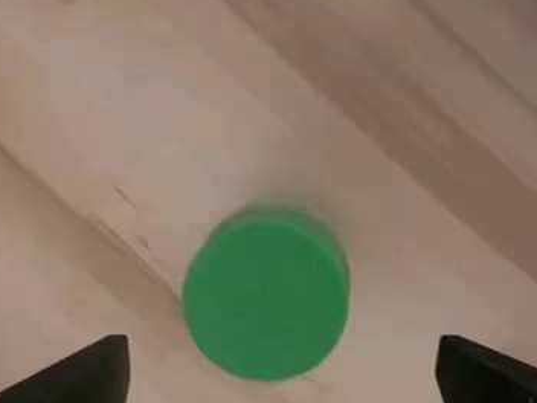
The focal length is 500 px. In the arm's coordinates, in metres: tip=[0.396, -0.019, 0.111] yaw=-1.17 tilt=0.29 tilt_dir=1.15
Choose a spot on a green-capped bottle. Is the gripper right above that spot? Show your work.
Green-capped bottle: at (266, 293)
Spot straight below the gripper: (299, 329)
Gap right in the image ≈ -0.009 m
Gap up in the image ≈ 0.009 m
Image right, in the arm's axes = (cos(yaw), sin(yaw)) = (cos(-1.17), sin(-1.17)) = (0.390, -0.921)
Image up, in the arm's axes = (-sin(yaw), cos(yaw)) = (0.921, 0.390)
Move = gap right · image right + gap up · image up = -0.009 · (0.390, -0.921) + 0.009 · (0.921, 0.390) = (0.005, 0.012) m
Target = tip + move = (0.396, -0.019) + (0.005, 0.012) = (0.401, -0.007) m
Distance to move = √(0.005² + 0.012²) = 0.013 m
Lined up (within 0.02 m)? 0.013 < 0.02, so yes
